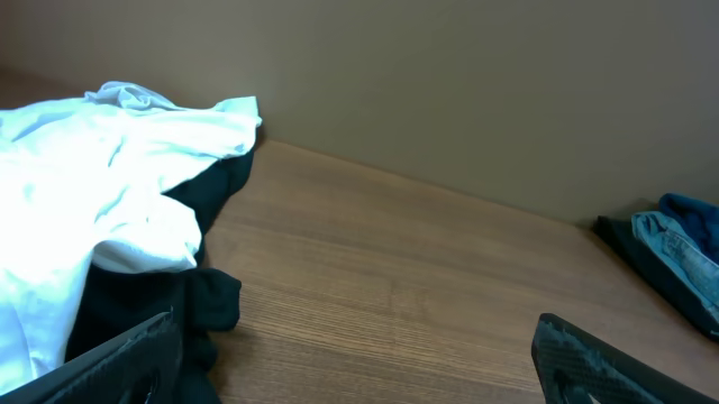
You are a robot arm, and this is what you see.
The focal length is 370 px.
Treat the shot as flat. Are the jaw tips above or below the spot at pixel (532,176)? The jaw tips appear below the spot at pixel (532,176) in the shot.
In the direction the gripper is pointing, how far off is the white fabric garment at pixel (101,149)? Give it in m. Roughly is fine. Approximately 0.31 metres.
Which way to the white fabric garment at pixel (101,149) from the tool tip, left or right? Hmm, left.
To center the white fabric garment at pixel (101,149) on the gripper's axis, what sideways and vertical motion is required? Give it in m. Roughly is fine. Move the gripper 0.29 metres to the left and 0.05 metres down.
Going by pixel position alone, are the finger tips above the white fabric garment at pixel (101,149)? No.
